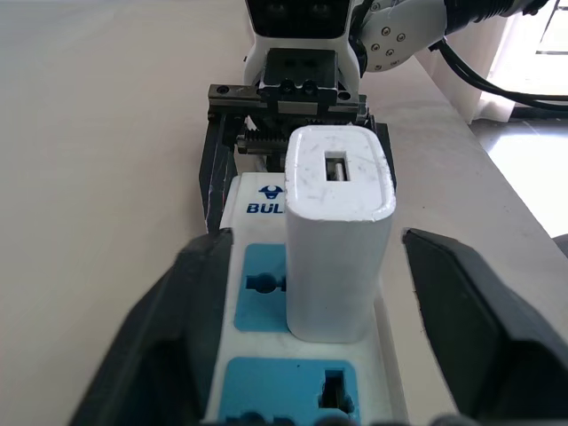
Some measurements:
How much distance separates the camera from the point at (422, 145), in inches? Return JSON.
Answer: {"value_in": 9.2}
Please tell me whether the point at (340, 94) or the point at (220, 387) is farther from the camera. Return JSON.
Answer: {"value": "point at (340, 94)"}
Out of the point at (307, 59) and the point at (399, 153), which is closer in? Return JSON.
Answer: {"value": "point at (307, 59)"}
